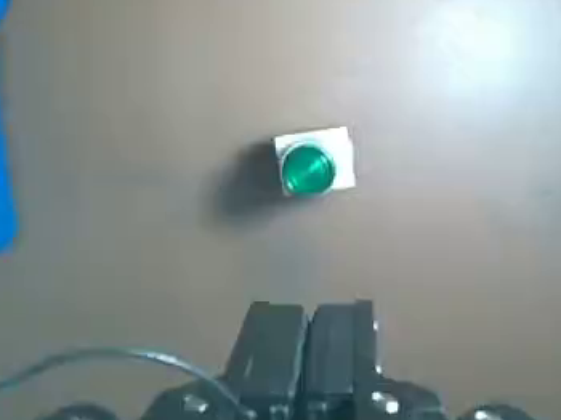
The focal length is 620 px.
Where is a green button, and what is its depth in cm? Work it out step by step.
Pixel: (308, 167)
Endpoints: (282, 169), (334, 169)
Size in pixels = 334 - 282 = 52 px
True size: about 2.3 cm
Depth = focal length * true size / size in pixels = 620 * 2.3 / 52 = 27.4 cm
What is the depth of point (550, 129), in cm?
35.3
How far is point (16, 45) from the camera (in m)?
0.35
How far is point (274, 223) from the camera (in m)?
0.36
